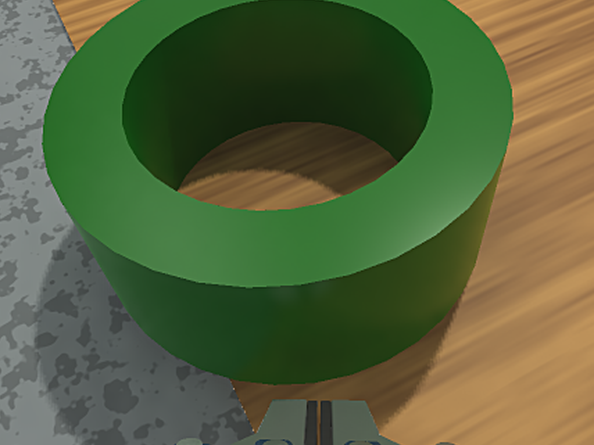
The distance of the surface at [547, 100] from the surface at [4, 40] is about 210 mm.
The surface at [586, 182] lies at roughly 193 mm from the camera.
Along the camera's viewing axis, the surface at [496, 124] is 144 mm out.
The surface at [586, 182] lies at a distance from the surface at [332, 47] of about 88 mm.
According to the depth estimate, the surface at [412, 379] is 159 mm from the camera.
